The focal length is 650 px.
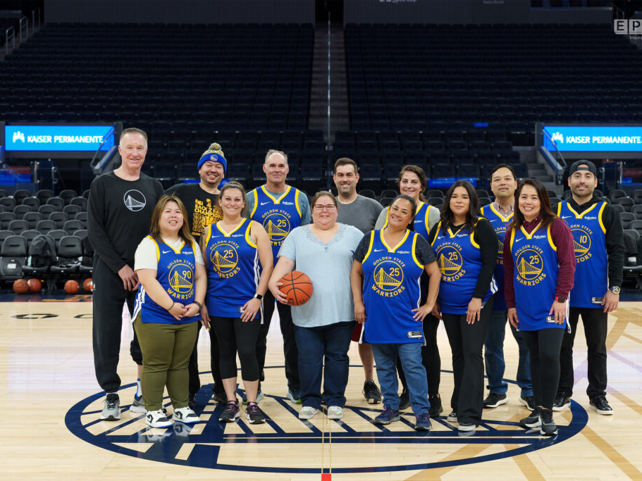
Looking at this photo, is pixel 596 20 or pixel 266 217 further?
pixel 596 20

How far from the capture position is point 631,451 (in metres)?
3.38

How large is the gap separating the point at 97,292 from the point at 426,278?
2.01 m

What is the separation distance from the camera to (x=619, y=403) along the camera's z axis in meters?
4.23

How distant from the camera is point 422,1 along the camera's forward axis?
22.9 meters

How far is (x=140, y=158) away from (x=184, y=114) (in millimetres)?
12003

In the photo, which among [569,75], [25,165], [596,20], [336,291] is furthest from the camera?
[596,20]

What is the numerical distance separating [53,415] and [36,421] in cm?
12

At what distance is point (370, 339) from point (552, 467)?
121 centimetres

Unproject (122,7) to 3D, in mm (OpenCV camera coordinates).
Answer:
(-6941, -8181, 23136)

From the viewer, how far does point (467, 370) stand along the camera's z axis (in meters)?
3.74

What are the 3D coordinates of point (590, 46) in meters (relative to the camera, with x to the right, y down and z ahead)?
(8.36, -6.02, 20.14)

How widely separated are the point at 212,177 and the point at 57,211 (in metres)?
7.84

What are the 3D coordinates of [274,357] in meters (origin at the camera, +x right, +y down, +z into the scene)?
(-0.42, 1.05, 5.87)

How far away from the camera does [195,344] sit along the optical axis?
4.01 meters

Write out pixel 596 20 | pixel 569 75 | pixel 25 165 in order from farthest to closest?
1. pixel 596 20
2. pixel 569 75
3. pixel 25 165

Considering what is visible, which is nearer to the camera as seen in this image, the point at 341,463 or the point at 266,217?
the point at 341,463

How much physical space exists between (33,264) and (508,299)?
802cm

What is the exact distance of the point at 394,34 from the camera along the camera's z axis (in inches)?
827

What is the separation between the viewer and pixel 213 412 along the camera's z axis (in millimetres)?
4173

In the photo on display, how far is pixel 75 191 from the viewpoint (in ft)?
39.5

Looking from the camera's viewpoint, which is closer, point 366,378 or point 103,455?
point 103,455

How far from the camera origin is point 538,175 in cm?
1318
